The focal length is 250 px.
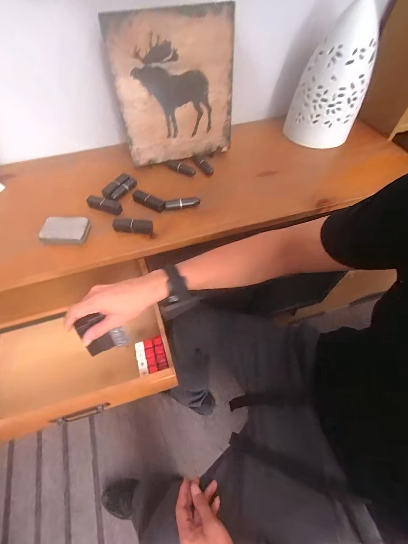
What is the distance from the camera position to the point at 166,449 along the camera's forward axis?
959 millimetres

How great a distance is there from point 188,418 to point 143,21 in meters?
1.218

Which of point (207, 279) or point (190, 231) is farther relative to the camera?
point (190, 231)

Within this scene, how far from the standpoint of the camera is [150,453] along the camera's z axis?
3.096 ft

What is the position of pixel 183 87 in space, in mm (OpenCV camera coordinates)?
(-47, -400, 570)

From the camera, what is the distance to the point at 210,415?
1023 mm

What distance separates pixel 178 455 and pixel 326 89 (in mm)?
1276

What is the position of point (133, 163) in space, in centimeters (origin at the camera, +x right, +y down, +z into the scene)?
(-18.0, -27.0, 63.7)

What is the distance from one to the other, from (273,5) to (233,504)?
869 mm

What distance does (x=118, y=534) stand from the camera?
805 millimetres

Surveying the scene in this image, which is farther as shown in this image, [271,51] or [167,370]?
[271,51]

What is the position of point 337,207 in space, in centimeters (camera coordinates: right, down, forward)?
(30.0, -14.2, 59.1)

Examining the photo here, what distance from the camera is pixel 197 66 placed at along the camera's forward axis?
0.548m

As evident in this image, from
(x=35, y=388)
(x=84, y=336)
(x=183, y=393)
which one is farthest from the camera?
(x=183, y=393)

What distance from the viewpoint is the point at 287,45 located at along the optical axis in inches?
25.39

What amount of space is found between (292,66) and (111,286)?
0.814 meters

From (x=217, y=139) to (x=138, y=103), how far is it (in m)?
0.211

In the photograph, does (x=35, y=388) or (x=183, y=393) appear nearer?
(x=35, y=388)

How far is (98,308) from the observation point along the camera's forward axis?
0.380m

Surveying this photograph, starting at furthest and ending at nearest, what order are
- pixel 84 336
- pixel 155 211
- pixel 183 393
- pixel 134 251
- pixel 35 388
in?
pixel 183 393 → pixel 35 388 → pixel 155 211 → pixel 134 251 → pixel 84 336

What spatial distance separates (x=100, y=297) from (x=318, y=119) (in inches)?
27.33

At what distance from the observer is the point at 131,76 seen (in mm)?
533

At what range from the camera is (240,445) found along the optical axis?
467 millimetres
